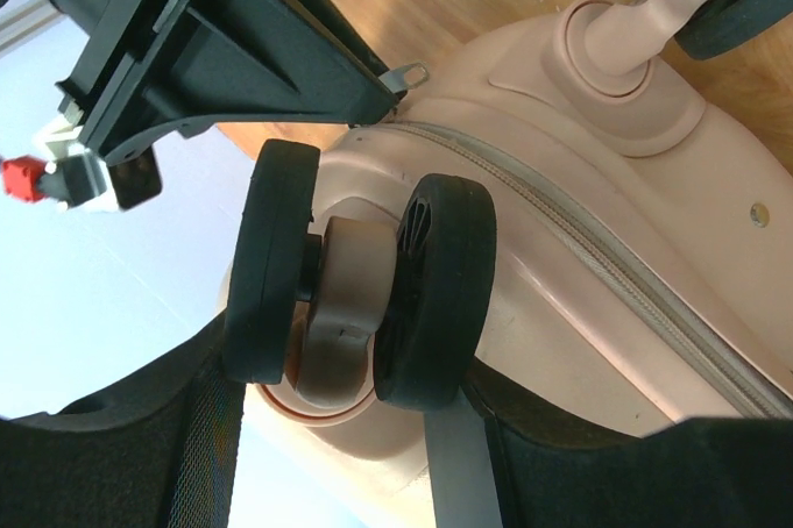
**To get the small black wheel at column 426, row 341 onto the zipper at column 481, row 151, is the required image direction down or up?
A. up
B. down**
A. up

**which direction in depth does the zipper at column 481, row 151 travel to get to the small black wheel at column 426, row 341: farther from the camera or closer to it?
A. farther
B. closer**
B. closer

